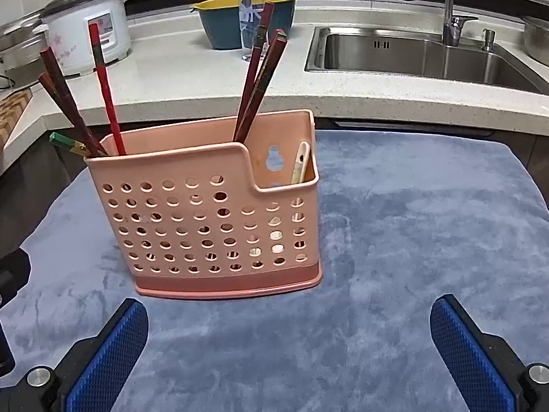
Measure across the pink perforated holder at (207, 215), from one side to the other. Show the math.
True size ~ 16.1 cm
Opposite edges: (197, 121), (217, 298)
Size in pixels = sqrt((217 - 197)**2 + (298 - 121)**2) = 178 px
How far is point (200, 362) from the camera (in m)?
0.26
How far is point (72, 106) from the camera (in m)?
0.22
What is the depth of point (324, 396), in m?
0.23
